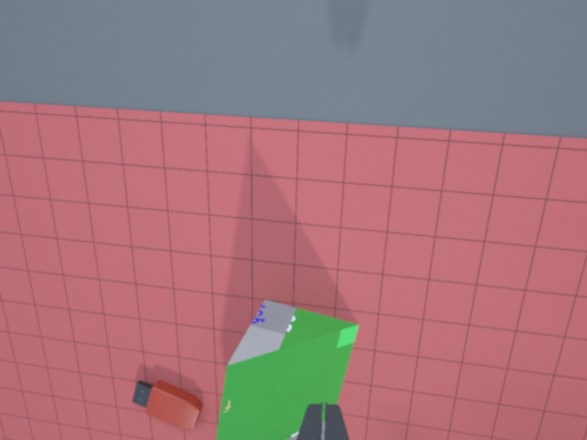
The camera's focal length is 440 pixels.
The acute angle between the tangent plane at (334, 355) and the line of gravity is 42 degrees.
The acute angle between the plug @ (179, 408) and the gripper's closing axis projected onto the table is 20 degrees.
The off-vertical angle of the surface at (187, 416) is 82 degrees.
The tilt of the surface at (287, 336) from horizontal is 90 degrees.
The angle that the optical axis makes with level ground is 68 degrees.
